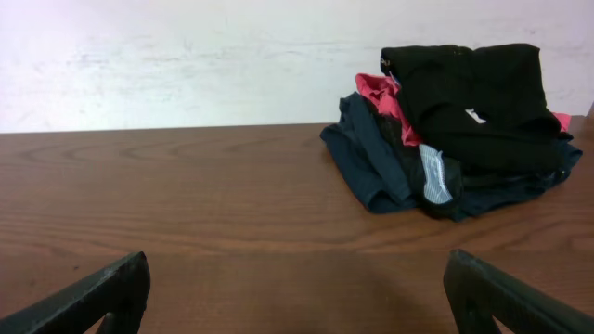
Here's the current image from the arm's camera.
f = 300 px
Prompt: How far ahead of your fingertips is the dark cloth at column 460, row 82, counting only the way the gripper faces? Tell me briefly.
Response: 0.318 m from the fingertips.

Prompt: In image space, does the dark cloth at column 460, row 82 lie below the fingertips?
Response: No.

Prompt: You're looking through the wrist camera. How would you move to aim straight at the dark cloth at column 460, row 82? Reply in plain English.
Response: Needs 0.208 m to the right and 0.011 m up to point at the dark cloth at column 460, row 82.

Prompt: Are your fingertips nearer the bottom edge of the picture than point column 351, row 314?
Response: No.

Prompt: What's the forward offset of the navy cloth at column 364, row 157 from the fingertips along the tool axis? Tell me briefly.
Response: Looks like 0.322 m.

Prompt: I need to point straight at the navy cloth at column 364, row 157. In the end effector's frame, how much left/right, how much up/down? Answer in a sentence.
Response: The alignment correction needed for the navy cloth at column 364, row 157 in gripper coordinates is 0.097 m to the right and 0.095 m down.

